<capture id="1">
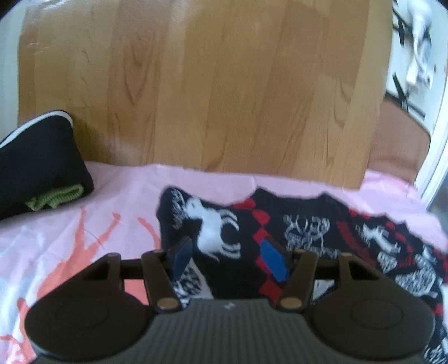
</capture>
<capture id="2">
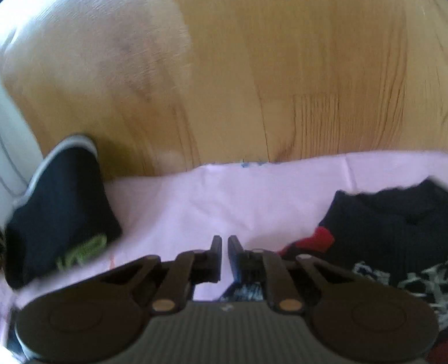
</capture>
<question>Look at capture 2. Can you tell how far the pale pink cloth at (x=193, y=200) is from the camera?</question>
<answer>~23.4 cm</answer>
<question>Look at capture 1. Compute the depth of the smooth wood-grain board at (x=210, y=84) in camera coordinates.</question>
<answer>~30.3 cm</answer>
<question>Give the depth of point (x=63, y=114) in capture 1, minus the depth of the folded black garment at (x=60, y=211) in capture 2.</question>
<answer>6.0 cm</answer>
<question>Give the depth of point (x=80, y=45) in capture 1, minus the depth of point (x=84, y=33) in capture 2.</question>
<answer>4.3 cm</answer>
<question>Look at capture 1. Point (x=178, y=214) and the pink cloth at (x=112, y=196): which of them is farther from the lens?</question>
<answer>the pink cloth at (x=112, y=196)</answer>
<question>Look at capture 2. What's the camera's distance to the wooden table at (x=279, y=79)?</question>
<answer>~19.3 cm</answer>
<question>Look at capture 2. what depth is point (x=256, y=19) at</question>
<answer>~15.6 cm</answer>
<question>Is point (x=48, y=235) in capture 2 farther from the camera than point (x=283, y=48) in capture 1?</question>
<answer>no</answer>
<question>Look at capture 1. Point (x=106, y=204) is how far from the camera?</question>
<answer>~23.1 cm</answer>
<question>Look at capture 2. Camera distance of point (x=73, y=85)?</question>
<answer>~21.9 cm</answer>
